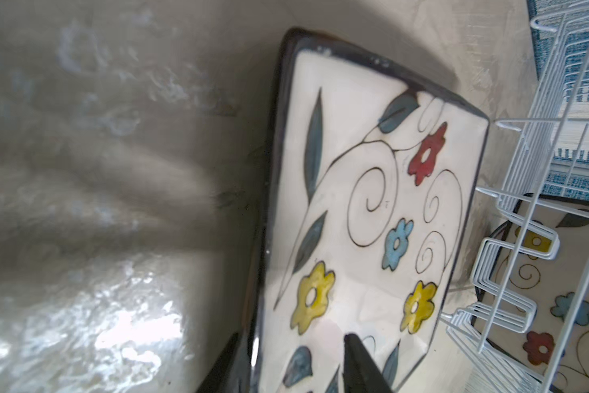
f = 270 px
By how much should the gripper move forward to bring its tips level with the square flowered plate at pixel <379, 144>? Around 5.8 centimetres forward.
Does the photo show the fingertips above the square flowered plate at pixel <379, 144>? No.
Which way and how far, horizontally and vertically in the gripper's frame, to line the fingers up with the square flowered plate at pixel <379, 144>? It's 3.7 centimetres right and 5.2 centimetres up in the gripper's frame.
